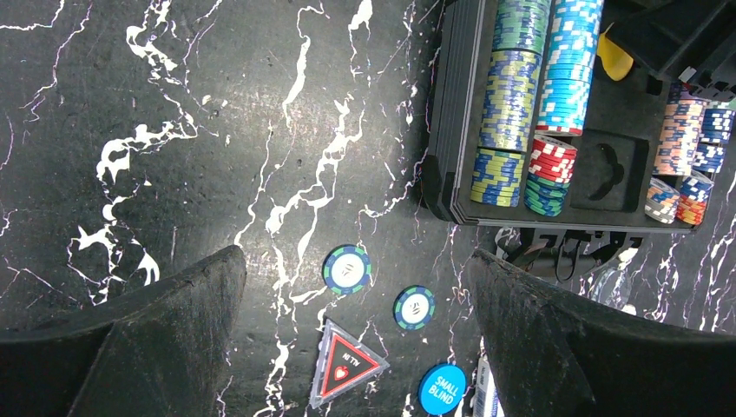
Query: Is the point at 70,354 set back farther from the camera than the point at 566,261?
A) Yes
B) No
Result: B
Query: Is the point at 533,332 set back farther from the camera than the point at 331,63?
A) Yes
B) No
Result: B
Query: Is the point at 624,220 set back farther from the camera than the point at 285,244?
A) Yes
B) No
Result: A
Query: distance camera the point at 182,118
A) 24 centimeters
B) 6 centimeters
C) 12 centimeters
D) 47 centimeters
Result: A
